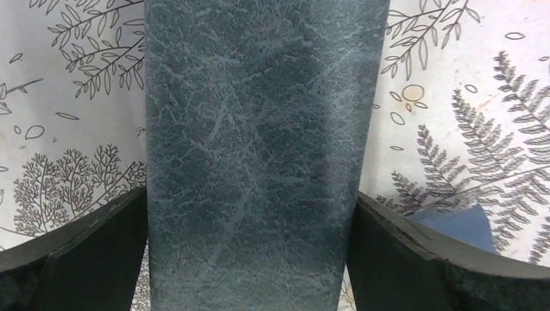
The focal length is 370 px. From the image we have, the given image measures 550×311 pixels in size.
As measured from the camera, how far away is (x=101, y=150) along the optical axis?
140 millimetres

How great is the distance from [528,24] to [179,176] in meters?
0.135

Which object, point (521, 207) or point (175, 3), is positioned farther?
point (521, 207)

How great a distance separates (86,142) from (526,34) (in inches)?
6.64

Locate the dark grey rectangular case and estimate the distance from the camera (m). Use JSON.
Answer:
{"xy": [255, 67], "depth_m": 0.101}

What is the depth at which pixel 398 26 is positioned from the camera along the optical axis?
0.136m

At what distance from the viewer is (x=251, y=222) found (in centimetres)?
11.6

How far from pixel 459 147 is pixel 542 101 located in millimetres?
35

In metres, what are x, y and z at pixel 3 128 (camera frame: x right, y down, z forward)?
(-0.104, -0.010, 0.134)

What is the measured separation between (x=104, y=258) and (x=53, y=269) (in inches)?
1.05

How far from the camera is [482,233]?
0.481 ft

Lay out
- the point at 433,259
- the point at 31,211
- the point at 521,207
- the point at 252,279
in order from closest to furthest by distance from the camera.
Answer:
the point at 433,259 → the point at 252,279 → the point at 31,211 → the point at 521,207

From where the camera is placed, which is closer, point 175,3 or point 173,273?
point 175,3

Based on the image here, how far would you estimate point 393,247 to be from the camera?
3.74 inches

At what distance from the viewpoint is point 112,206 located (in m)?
0.115

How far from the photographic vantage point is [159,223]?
0.376 feet

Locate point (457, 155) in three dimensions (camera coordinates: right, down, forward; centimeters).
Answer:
(7.2, 0.0, 15.5)

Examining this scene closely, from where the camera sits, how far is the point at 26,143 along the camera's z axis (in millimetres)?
137
